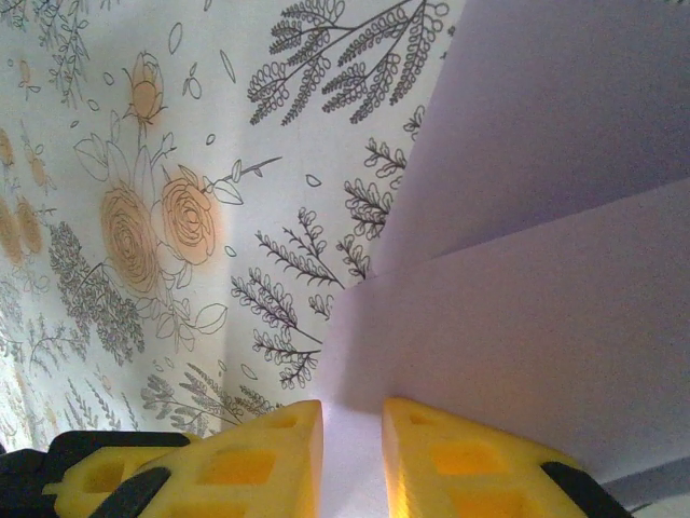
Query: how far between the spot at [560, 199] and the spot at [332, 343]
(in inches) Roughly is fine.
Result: 2in.
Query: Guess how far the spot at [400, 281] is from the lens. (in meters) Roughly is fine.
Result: 0.08m.
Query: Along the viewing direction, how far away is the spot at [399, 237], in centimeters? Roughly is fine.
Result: 8cm.
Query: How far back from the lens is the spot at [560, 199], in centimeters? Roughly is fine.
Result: 6cm.
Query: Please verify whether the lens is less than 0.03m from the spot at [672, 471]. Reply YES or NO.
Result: NO.
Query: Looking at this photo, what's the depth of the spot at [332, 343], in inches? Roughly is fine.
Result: 4in.
